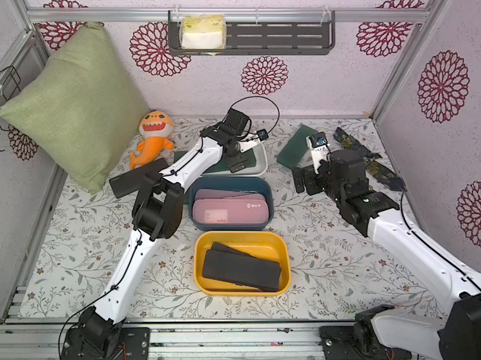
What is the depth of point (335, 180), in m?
0.664
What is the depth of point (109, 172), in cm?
107.2
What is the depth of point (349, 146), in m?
1.108
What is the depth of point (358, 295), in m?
0.828
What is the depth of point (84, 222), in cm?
96.4
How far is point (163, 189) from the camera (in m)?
0.686
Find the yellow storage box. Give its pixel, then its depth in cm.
(227, 263), 83.4 cm
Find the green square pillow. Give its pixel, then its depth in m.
(79, 102), 0.593 m
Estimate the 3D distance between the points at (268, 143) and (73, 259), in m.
0.733
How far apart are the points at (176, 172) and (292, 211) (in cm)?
47.0
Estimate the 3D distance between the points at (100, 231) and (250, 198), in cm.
45.6
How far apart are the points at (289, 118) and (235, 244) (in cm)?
55.8
